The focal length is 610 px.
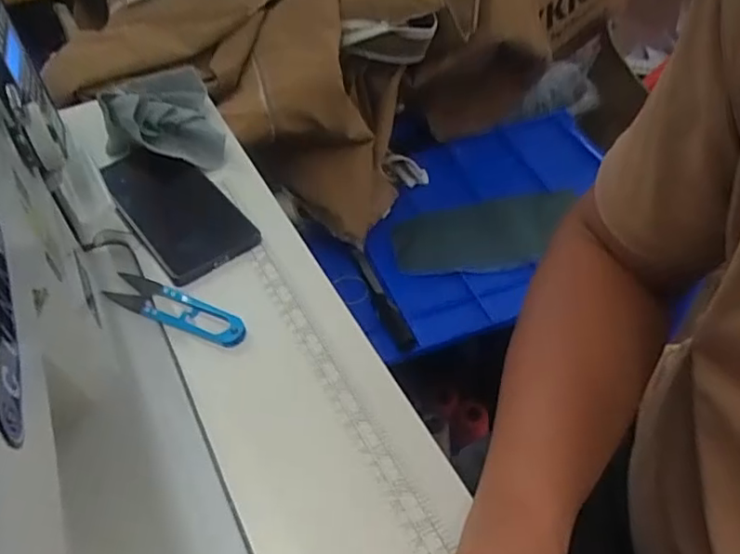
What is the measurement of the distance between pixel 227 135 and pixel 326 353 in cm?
25.1

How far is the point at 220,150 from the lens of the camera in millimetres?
544

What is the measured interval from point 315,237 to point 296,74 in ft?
0.659

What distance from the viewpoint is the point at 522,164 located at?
1.037 meters

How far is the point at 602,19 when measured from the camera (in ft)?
3.838

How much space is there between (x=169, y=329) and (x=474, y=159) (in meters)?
0.650

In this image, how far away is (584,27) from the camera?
1.145 metres

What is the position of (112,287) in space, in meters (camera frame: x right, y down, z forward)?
(-0.193, 0.008, 0.461)

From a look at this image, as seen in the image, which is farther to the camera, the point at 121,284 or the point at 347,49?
the point at 347,49

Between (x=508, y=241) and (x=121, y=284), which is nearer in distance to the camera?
(x=121, y=284)

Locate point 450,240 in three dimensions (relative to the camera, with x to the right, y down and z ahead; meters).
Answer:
(0.115, -0.052, 0.874)

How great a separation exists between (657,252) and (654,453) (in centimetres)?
13.8

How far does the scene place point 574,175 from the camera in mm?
1119

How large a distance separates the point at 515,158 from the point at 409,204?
0.797ft

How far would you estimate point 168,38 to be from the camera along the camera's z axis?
0.737 m

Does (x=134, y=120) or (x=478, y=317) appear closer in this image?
(x=134, y=120)

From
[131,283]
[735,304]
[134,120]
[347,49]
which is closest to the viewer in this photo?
[735,304]

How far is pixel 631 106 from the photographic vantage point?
54.86 inches

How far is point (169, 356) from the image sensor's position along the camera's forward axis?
42.0 cm

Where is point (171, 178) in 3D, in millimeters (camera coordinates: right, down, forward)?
(-168, -83, 519)

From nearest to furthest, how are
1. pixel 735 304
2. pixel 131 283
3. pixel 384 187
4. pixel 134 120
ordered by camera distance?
pixel 735 304
pixel 131 283
pixel 134 120
pixel 384 187

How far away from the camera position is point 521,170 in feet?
3.441

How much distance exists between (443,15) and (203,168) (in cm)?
35.9
